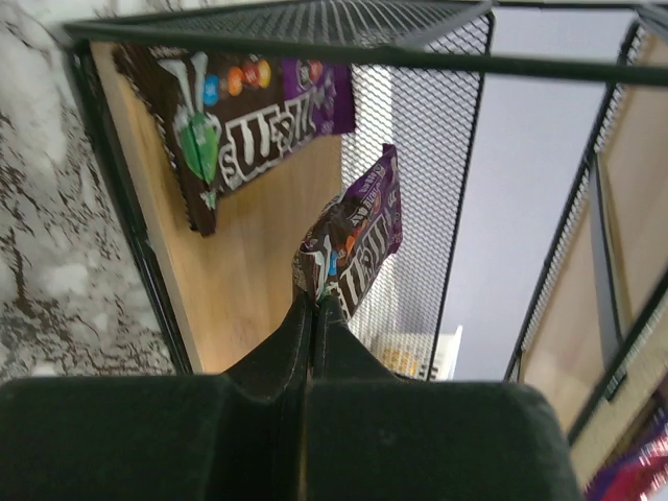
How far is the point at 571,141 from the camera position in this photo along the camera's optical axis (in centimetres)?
33.7

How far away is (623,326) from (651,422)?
3.1cm

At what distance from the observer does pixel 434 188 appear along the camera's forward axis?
0.263 meters

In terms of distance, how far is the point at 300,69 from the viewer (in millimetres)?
169

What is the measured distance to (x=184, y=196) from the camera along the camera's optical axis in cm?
14.2

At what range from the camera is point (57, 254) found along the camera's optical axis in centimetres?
12.8

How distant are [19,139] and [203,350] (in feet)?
0.353

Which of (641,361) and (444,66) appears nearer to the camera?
(444,66)

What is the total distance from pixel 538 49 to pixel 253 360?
1.106ft

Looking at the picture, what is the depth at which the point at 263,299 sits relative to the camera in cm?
22.2

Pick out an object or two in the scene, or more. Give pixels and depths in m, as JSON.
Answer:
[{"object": "wooden board", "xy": [245, 277], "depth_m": 0.201}]

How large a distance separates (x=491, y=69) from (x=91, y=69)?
11.0 centimetres

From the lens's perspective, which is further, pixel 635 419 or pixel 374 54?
pixel 635 419

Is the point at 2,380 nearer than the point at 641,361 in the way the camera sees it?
No

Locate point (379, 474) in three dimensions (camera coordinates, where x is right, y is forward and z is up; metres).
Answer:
(0.003, 0.029, -0.016)

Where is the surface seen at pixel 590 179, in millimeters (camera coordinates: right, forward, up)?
(125, 200, 38)

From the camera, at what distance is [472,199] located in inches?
16.98

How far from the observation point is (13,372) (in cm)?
12.5
